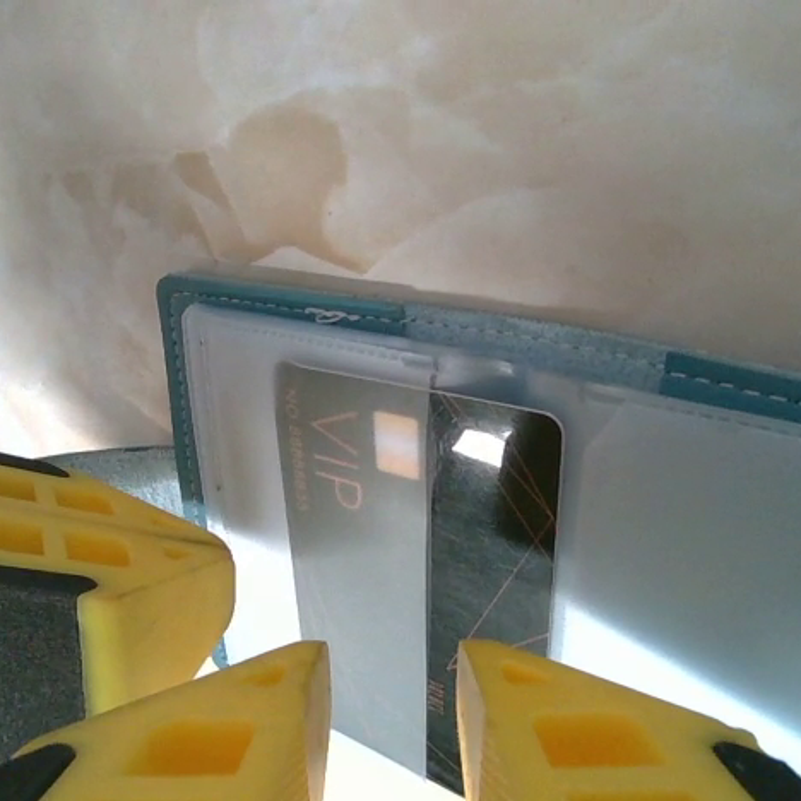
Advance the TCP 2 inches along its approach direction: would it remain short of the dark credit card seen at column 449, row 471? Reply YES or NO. NO
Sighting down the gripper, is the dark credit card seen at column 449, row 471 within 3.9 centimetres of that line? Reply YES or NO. YES
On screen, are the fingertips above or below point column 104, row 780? above
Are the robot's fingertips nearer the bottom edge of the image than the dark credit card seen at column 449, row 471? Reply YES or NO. YES
